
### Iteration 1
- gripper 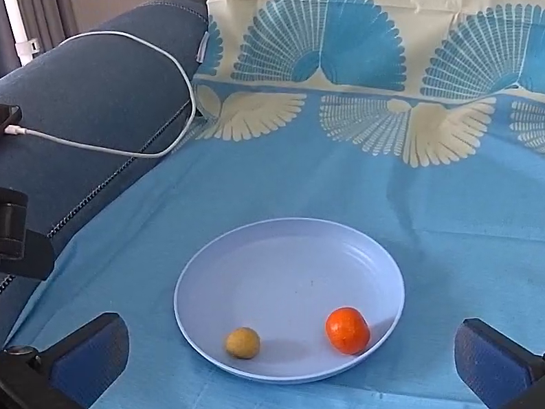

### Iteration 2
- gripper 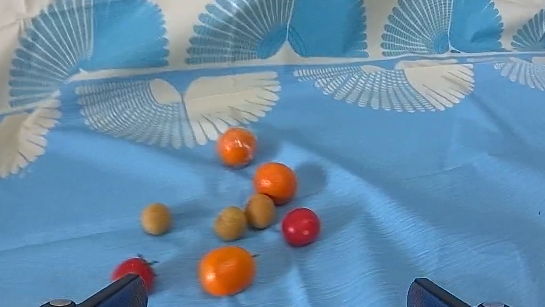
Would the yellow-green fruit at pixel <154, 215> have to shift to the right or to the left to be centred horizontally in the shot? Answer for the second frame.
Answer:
Right
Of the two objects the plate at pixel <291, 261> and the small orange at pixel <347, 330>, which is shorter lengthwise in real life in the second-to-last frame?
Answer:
The small orange
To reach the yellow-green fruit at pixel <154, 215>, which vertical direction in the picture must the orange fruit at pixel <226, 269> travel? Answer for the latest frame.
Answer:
Up
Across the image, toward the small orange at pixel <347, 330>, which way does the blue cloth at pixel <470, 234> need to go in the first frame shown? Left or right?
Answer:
Left
